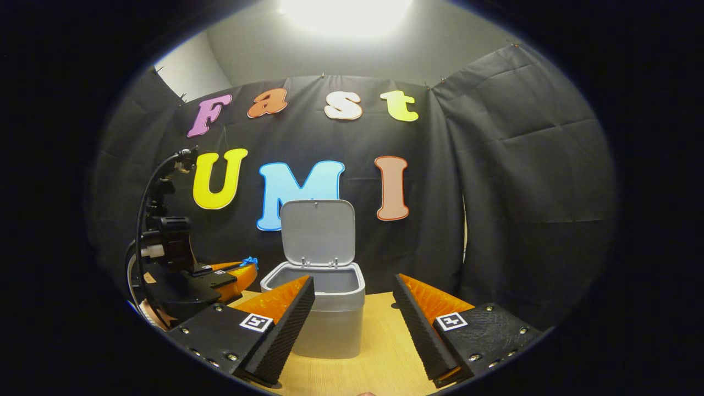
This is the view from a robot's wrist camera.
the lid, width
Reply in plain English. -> 19.6cm, roughly.
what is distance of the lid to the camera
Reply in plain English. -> It's about 43.1cm away.
